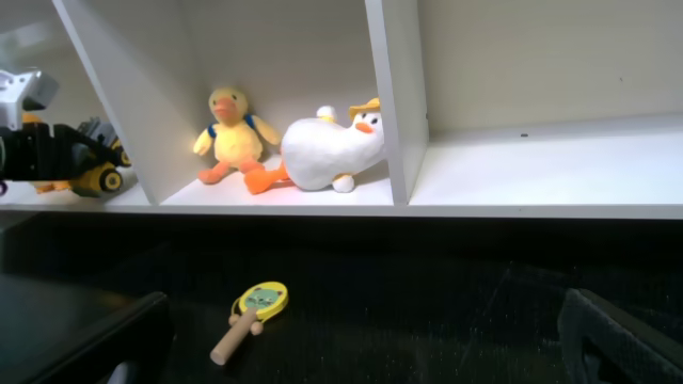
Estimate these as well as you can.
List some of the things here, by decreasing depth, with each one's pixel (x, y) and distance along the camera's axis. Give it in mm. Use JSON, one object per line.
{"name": "yellow duck plush toy", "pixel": [238, 146], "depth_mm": 471}
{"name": "white shelf", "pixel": [154, 66], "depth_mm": 434}
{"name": "white shelf", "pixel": [372, 188], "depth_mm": 357}
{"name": "white duck plush toy", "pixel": [319, 153], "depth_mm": 350}
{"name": "yellow rattle drum", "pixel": [263, 301], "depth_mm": 347}
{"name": "white shelf", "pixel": [629, 163], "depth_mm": 308}

